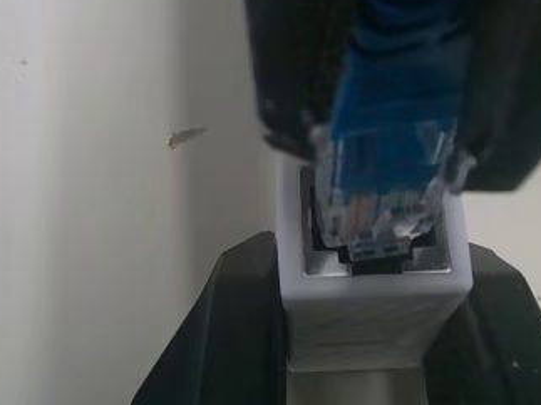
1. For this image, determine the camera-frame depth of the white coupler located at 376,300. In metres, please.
0.072
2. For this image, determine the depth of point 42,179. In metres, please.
0.111
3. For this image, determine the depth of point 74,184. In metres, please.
0.110
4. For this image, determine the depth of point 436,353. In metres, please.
0.081
